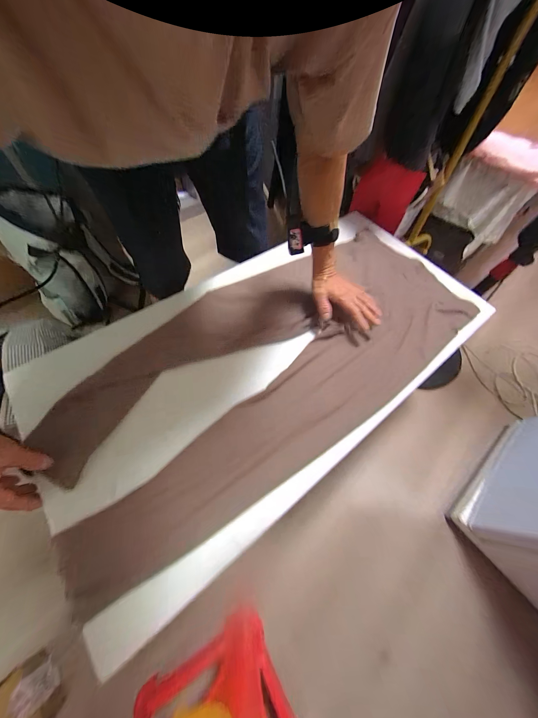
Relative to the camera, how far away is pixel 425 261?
2.135 ft

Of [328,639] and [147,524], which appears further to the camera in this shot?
[328,639]

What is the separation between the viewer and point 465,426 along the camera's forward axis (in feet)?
2.95

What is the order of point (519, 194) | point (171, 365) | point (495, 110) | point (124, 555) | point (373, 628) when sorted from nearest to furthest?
point (124, 555) < point (171, 365) < point (495, 110) < point (373, 628) < point (519, 194)

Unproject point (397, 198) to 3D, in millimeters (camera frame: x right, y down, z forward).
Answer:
(375, -469, 697)

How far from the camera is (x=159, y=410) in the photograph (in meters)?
0.48

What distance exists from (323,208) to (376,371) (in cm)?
33.5

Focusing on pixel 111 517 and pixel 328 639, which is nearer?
pixel 111 517

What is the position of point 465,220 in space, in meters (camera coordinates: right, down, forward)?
(0.755, -0.531, 0.917)

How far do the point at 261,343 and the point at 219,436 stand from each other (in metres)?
0.20

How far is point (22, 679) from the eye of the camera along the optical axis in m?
0.52

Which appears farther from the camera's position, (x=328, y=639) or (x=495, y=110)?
(x=328, y=639)

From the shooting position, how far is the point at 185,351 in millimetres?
499

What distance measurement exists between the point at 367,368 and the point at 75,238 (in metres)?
1.01

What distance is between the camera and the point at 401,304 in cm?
57.9

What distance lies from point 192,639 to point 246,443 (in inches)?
21.02

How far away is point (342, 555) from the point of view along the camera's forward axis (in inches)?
30.22

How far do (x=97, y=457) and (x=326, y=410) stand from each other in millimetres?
405

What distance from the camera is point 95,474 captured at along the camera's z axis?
1.239 feet

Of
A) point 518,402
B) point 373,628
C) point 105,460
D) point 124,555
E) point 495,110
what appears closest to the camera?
point 124,555

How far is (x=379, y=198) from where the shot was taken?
717 mm

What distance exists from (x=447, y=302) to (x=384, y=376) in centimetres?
26.8

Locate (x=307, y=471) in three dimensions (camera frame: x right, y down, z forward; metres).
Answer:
(0.069, 0.199, 0.422)
